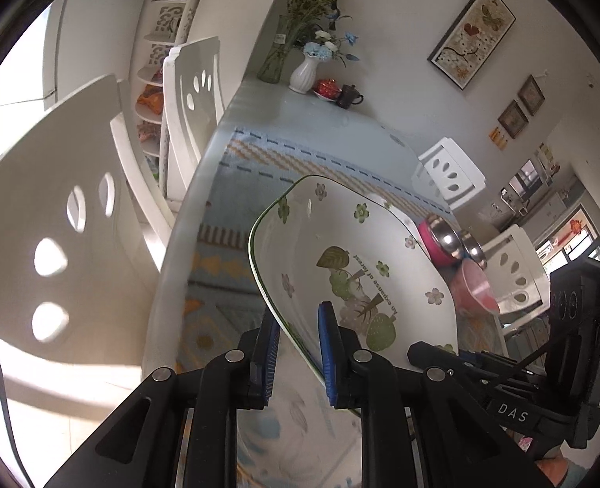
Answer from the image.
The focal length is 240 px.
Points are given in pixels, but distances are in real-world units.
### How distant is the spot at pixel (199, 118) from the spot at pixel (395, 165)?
24.0 inches

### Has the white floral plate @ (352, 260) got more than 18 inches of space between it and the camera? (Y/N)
N

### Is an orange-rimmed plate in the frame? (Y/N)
N

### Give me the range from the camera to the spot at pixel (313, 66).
29.1 inches

